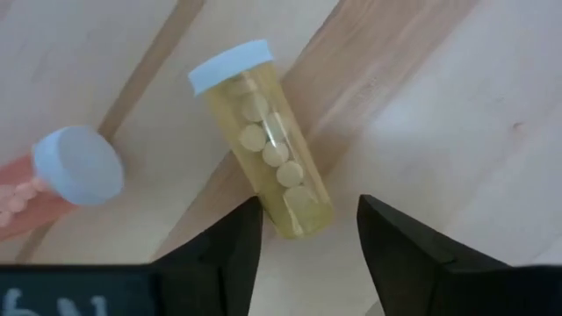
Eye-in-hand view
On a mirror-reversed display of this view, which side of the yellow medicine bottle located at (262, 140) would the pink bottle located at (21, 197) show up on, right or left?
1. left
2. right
2. right
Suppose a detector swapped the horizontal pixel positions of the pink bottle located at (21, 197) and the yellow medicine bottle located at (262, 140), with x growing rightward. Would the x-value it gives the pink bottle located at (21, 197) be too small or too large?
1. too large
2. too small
1. too large
